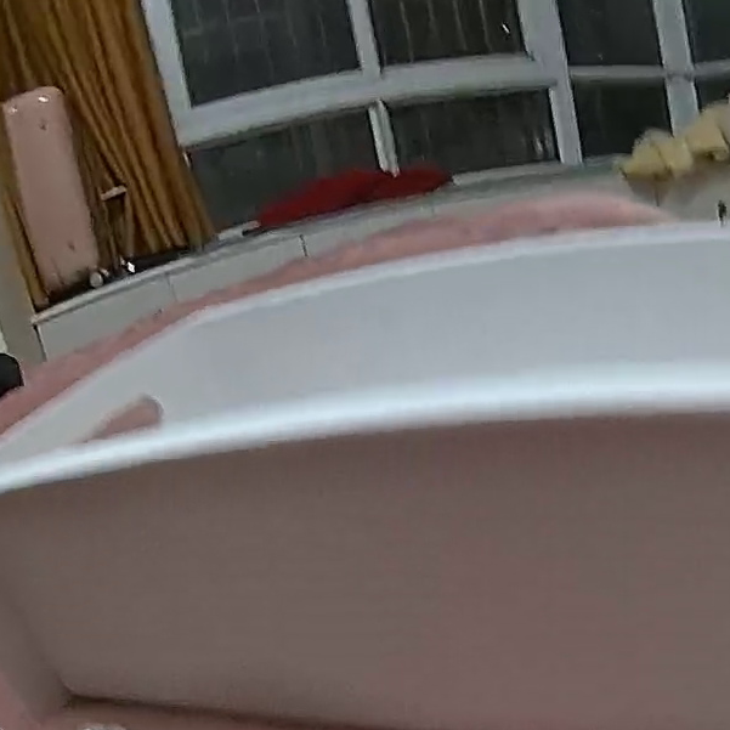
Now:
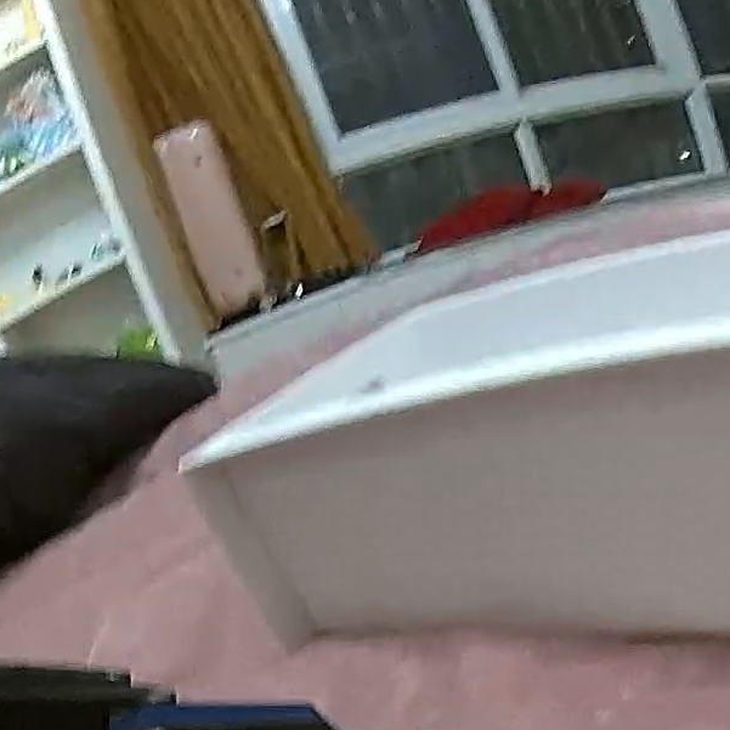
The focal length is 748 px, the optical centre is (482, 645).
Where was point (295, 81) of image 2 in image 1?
[155, 49]
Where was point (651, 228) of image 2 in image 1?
[489, 222]
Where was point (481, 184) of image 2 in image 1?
[331, 163]
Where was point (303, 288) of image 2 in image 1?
[134, 265]
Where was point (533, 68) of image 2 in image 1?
[399, 48]
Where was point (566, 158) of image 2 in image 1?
[419, 142]
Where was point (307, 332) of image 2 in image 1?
[133, 312]
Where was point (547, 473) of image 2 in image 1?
[299, 556]
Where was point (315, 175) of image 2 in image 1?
[160, 147]
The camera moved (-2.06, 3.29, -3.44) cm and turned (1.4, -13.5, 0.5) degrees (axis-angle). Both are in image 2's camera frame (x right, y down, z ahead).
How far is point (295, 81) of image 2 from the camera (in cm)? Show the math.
Match in image 1: (155, 49)
Lens distortion: too large to triangulate
Depth ≈ 182.6 cm
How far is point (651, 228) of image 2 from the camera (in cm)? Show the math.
Match in image 1: (489, 222)
Lens distortion: too large to triangulate
Depth ≈ 70.6 cm
